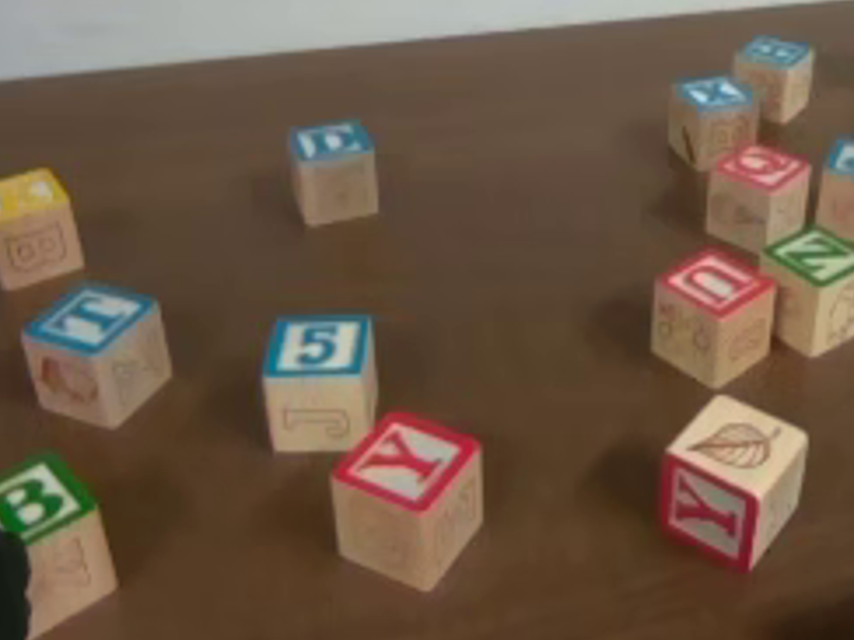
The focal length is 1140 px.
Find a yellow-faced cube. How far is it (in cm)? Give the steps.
Position in the image: (19, 204)
Opposite edges: (13, 179), (41, 277)
Span in the image = √((41 - 13)² + (277 - 179)²) = 102 px
True span ≈ 3.8 cm
Distance from the camera = focal length · true span / span in the image = 1140 · 3.8 / 102 = 42.5 cm
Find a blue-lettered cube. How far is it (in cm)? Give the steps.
Position in the image: (316, 375)
Opposite edges: (320, 316), (320, 449)
Span in the image = 449 - 316 = 133 px
True span ≈ 4.1 cm
Distance from the camera = focal length · true span / span in the image = 1140 · 4.1 / 133 = 35.1 cm
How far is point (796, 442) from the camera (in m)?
0.316
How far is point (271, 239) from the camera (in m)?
0.455
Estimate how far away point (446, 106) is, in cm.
56.1
